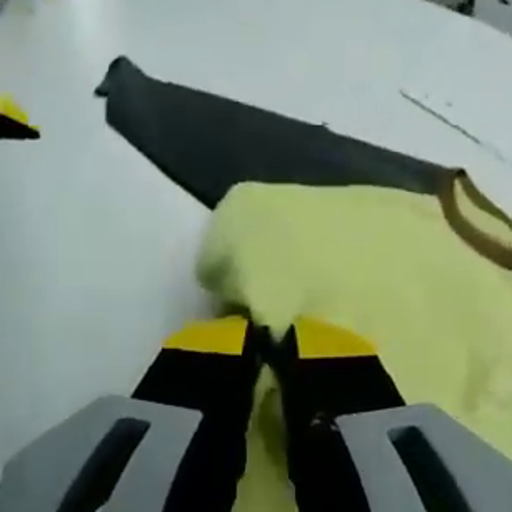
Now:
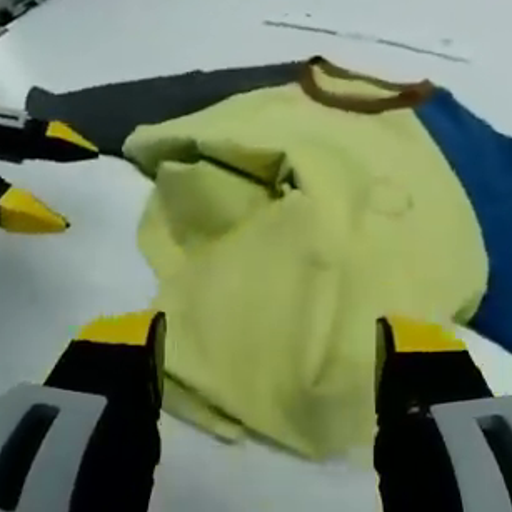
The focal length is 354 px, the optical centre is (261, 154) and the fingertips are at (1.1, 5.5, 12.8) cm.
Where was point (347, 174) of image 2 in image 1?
[472, 343]
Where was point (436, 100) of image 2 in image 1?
out of view
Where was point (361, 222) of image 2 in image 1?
[475, 403]
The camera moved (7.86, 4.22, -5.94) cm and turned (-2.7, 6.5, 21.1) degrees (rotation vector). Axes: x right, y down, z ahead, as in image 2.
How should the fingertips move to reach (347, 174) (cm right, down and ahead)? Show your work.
Match in image 1: (472, 343)
Lens distortion: too large to triangulate
Estimated depth ≈ 23.9 cm
Right of the camera ≈ 6.0 cm
Down from the camera ≈ 1.4 cm
From the fingertips = (right, down, depth) - fingertips = (6.0, 1.4, 23.9) - (1.1, 5.5, 12.8) = (4.9, -4.1, 11.1) cm
Between the fingers? no
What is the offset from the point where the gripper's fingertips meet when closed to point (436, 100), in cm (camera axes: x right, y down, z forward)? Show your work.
Match in image 1: out of view, so can't triangulate
Estimated depth ≈ 27.8 cm
Right of the camera ≈ 15.2 cm
Down from the camera ≈ -4.7 cm
From the fingertips = (right, down, depth) - fingertips = (15.2, -4.7, 27.8) - (1.1, 5.5, 12.8) = (14.1, -10.2, 15.0) cm
Between the fingers? no
